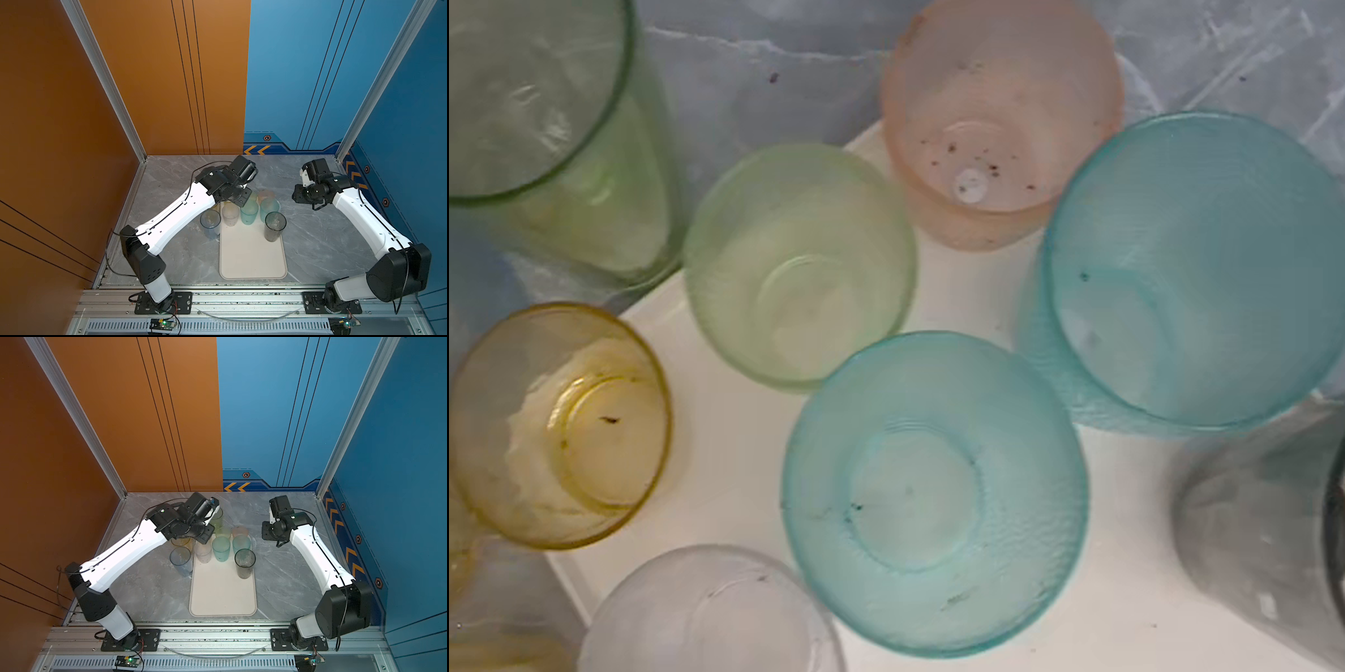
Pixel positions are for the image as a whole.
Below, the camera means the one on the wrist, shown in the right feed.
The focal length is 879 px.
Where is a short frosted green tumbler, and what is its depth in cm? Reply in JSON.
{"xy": [800, 265], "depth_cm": 27.3}
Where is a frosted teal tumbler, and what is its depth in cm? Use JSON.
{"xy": [931, 494], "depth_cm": 22.8}
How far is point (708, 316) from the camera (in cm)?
27.2
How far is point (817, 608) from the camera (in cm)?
24.1
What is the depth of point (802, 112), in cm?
36.6
